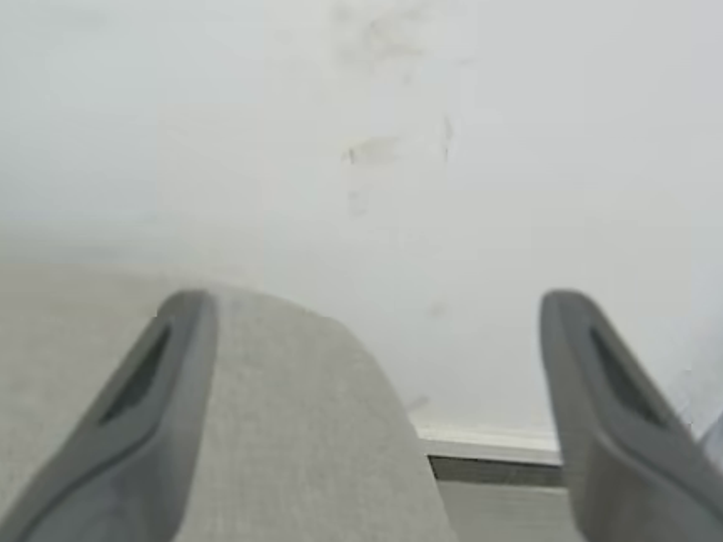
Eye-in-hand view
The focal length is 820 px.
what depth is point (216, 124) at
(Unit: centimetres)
around 58 centimetres
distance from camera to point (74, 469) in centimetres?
around 8 centimetres
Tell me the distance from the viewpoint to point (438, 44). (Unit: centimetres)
around 58 centimetres
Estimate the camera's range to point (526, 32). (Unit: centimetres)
around 59 centimetres
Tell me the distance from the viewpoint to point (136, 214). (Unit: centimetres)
around 61 centimetres
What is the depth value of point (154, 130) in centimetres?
around 58 centimetres
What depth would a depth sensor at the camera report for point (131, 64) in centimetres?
around 54 centimetres
